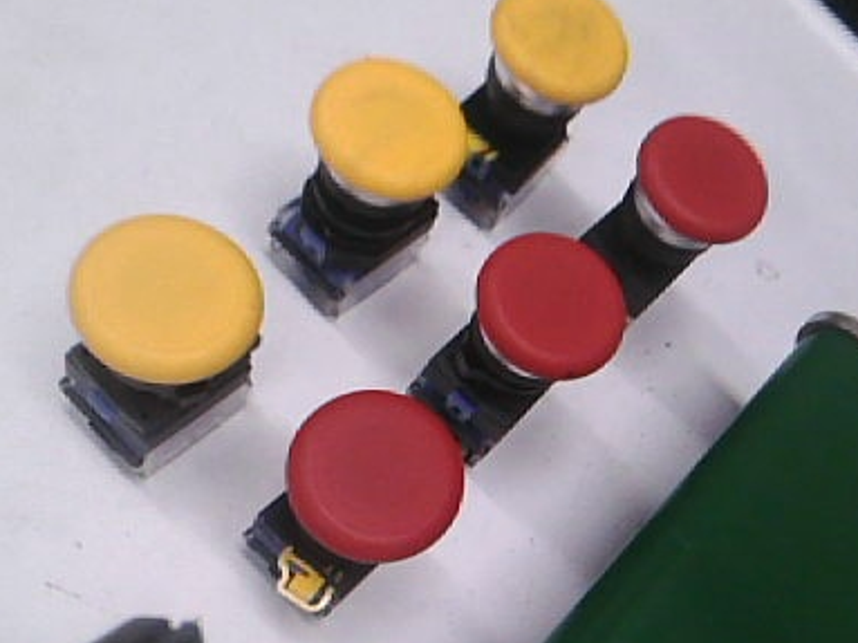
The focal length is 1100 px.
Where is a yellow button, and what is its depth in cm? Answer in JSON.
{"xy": [169, 299], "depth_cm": 23.5}
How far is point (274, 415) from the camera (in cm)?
31.0
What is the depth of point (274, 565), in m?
0.28
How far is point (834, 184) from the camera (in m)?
0.40
